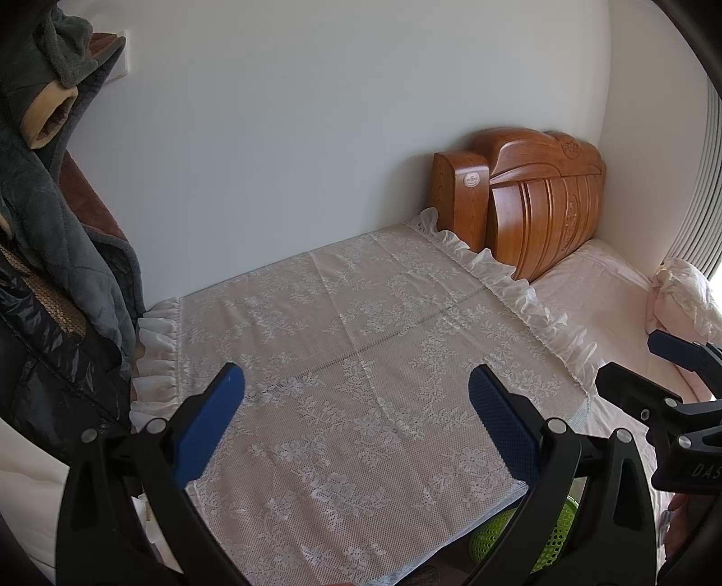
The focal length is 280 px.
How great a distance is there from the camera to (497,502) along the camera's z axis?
237 millimetres

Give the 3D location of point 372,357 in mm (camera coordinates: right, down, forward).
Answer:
(24, 93, 406)

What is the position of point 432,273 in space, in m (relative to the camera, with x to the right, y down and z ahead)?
(0.154, -0.041, 0.541)

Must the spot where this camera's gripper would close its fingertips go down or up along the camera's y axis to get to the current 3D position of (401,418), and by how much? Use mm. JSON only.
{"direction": "down", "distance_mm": 128}

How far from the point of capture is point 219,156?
16.32 inches

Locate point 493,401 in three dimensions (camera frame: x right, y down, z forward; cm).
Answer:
(4.9, 3.8, 8.5)

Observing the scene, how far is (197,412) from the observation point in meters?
0.074

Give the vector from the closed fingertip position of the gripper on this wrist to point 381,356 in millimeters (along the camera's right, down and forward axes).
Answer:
(38, 58, 277)

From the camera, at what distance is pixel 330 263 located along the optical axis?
1.904 feet

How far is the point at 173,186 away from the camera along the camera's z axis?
401mm

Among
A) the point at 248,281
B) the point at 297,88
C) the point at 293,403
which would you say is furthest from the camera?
the point at 248,281

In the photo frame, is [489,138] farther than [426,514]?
Yes

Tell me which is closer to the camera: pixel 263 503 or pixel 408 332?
pixel 263 503

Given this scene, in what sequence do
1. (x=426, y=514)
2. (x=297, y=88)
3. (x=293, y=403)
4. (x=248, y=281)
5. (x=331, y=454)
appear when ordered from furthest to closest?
1. (x=248, y=281)
2. (x=297, y=88)
3. (x=293, y=403)
4. (x=331, y=454)
5. (x=426, y=514)

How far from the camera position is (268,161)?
1.528ft

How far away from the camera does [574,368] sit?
35.2 cm

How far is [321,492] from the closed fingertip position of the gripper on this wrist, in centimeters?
24.2

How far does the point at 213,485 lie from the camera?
0.840 ft

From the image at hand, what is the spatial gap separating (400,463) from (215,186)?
0.536 metres

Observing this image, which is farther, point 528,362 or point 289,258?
point 289,258

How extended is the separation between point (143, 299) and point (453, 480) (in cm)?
64.9

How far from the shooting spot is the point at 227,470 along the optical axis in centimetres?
27.4

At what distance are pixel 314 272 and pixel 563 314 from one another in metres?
0.504

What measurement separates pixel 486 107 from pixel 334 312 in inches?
27.37

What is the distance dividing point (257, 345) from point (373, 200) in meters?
0.410

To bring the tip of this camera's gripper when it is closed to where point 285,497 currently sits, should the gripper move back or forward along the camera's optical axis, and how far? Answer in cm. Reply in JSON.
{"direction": "forward", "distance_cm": 12.6}

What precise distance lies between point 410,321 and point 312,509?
32.2cm
